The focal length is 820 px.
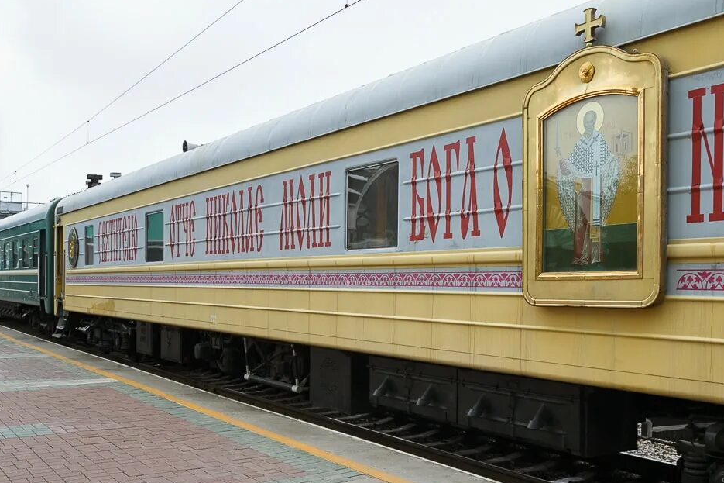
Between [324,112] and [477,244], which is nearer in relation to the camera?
[477,244]

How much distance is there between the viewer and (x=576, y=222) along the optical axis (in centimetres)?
492

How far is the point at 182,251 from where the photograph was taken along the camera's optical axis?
10975mm

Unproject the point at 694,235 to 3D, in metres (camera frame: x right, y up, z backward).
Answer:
(1.74, 0.03, -4.25)

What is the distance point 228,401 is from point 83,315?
8.99m

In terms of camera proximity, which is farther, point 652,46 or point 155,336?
point 155,336

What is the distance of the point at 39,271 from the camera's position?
18668 mm

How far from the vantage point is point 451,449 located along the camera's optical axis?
6928 mm

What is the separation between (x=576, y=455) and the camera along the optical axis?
5.55m

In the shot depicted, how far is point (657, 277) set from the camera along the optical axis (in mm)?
4353

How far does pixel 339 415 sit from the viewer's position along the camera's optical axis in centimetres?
861

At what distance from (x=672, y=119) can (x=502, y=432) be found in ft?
8.54

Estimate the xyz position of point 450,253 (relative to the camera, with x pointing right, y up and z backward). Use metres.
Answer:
(0.65, -0.09, -6.04)

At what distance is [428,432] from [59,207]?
1260 centimetres

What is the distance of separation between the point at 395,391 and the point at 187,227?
482 cm

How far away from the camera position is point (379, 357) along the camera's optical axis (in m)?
7.23

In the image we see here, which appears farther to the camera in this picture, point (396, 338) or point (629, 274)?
point (396, 338)

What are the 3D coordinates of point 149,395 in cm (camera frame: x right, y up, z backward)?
(-244, -177, -950)

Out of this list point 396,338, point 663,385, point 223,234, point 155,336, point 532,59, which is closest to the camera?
point 663,385

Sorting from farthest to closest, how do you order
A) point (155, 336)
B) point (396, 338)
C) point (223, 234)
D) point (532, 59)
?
point (155, 336) → point (223, 234) → point (396, 338) → point (532, 59)

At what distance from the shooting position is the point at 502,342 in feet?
18.2

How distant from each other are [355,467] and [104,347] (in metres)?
10.2

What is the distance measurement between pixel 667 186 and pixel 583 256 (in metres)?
0.70
